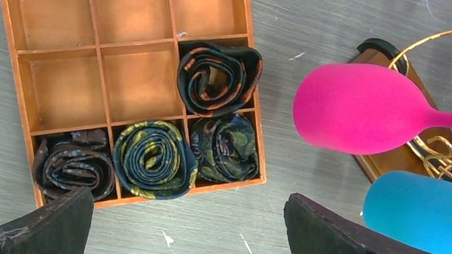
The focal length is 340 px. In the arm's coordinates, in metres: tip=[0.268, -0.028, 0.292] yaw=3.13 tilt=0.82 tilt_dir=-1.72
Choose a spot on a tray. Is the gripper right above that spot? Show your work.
Tray: pixel (99, 18)
Going straight down, the gripper lands at: (156, 158)
Offset right in the image ≈ -0.067 m
Offset up in the image ≈ 0.162 m
Image right, in the arm's axes = (cos(yaw), sin(yaw)) = (cos(3.13), sin(3.13)) = (-1.000, 0.012)
Image up, in the arm's axes = (-sin(yaw), cos(yaw)) = (-0.012, -1.000)
Move = offset right · image right + offset up · image up = -0.067 · (-1.000, 0.012) + 0.162 · (-0.012, -1.000) = (0.065, -0.163) m
Goal = tip + move = (0.268, -0.028) + (0.065, -0.163) = (0.333, -0.191) m
Length of the move = √(0.065² + (-0.163)²) = 0.175 m
Lined up (within 0.02 m)? 0.175 ≥ 0.02, so no
